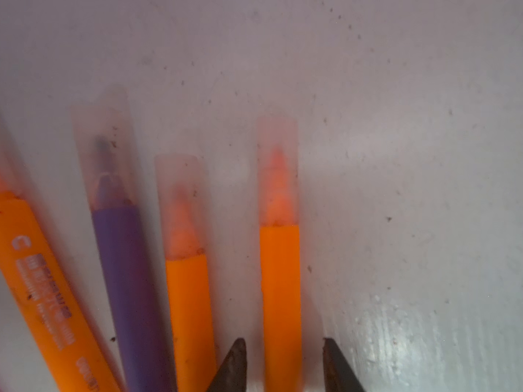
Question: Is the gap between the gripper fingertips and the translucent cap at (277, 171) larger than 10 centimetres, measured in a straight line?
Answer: No

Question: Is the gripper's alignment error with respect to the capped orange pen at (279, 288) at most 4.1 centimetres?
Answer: Yes

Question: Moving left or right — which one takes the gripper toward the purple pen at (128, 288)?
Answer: left

